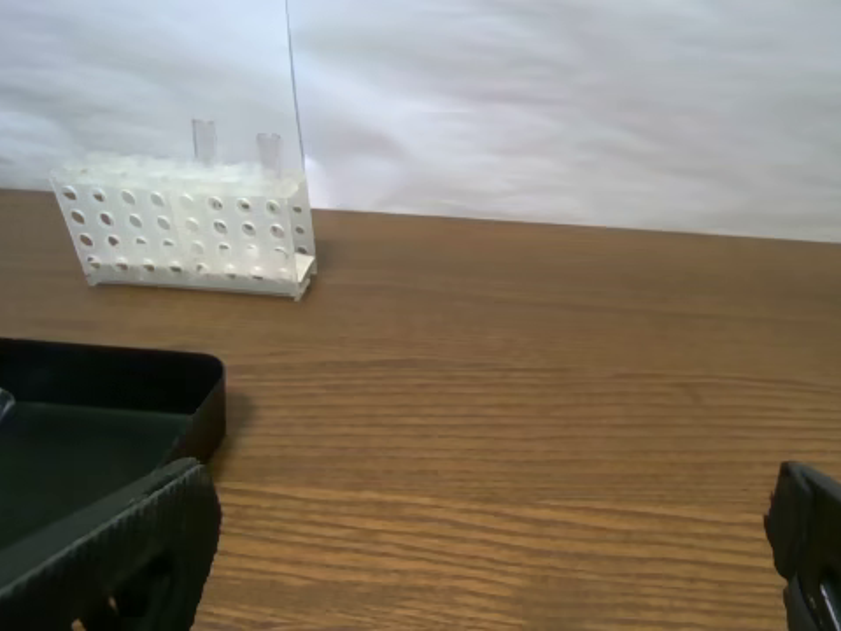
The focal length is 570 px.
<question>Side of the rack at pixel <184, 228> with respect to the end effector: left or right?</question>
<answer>left</answer>
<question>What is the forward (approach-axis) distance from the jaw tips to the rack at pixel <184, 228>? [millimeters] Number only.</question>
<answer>321</answer>
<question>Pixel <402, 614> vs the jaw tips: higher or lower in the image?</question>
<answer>lower</answer>
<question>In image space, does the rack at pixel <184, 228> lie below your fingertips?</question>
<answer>no</answer>
